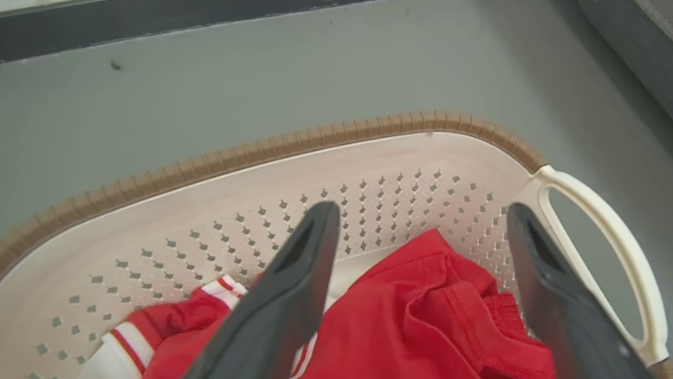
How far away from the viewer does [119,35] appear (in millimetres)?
438

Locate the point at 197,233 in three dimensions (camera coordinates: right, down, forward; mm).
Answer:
(-76, 25, 251)

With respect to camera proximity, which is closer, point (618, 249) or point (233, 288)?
point (618, 249)

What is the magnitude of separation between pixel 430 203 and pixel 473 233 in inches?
1.48

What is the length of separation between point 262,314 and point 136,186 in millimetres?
151

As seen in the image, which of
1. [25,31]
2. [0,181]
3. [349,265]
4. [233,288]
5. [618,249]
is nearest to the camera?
[618,249]

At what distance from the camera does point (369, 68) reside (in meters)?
0.437

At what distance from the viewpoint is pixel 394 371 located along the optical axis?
22.4 centimetres

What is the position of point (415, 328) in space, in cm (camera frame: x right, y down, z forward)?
(4.4, 7.8, 22.9)

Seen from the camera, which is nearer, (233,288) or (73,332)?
(73,332)

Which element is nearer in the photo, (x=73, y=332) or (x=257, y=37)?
(x=73, y=332)

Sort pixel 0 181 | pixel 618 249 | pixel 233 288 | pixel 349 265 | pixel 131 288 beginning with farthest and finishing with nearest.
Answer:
1. pixel 0 181
2. pixel 349 265
3. pixel 233 288
4. pixel 131 288
5. pixel 618 249

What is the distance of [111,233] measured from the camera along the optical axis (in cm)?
21.8

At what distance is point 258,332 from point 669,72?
0.440m

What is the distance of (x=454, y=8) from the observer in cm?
48.5

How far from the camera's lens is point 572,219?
368 mm

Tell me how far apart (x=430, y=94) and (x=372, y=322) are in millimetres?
261

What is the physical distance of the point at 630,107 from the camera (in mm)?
424

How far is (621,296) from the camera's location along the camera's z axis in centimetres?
33.0

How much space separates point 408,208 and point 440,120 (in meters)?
0.079

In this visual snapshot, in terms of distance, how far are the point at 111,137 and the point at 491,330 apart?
0.343 meters

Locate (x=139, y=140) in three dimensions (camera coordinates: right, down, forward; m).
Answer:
(-0.163, -0.040, 0.387)

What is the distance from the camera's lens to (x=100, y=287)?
24.0 centimetres
